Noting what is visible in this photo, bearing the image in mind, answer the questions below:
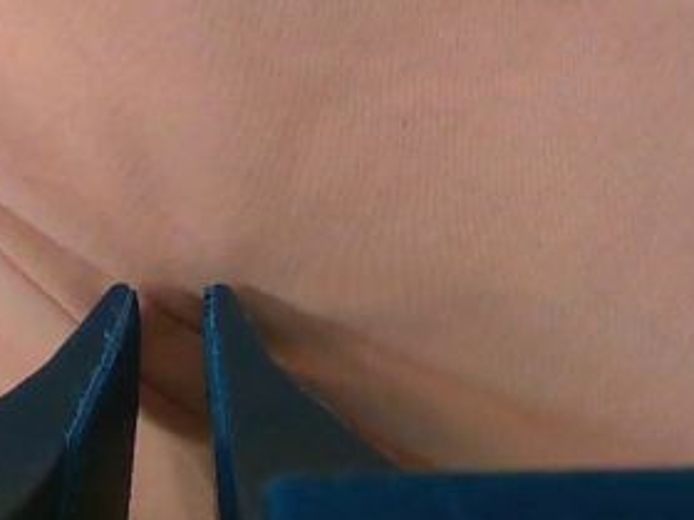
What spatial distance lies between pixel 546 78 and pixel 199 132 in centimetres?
4.9

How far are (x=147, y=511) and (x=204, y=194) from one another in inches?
2.01

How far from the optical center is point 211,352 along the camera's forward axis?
12.0 cm

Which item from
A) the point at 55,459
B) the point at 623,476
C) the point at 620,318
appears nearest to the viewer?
the point at 623,476

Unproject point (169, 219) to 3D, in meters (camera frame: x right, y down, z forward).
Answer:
(-0.027, -0.006, 0.144)

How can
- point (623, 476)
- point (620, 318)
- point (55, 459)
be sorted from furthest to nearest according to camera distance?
1. point (620, 318)
2. point (55, 459)
3. point (623, 476)

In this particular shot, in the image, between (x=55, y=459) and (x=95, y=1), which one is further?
(x=95, y=1)

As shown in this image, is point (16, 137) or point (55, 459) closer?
point (55, 459)

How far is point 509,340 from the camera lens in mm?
139

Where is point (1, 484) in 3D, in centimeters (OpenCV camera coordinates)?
(-2.7, 1.8, 7.5)

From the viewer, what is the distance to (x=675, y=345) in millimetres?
133

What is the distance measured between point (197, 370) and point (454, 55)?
60mm

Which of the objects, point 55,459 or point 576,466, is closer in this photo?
point 55,459

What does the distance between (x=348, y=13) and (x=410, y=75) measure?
1.2 cm

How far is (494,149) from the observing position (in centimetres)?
13.5

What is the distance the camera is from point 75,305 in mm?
153

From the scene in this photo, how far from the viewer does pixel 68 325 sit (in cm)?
15.5

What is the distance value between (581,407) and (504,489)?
0.107 meters

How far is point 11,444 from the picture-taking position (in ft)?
0.280

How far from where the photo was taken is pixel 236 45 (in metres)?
0.138

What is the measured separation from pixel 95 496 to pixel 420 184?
66mm

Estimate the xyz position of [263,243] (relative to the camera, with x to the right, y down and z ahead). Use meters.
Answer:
(-0.012, -0.002, 0.143)

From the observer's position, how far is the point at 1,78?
146 mm
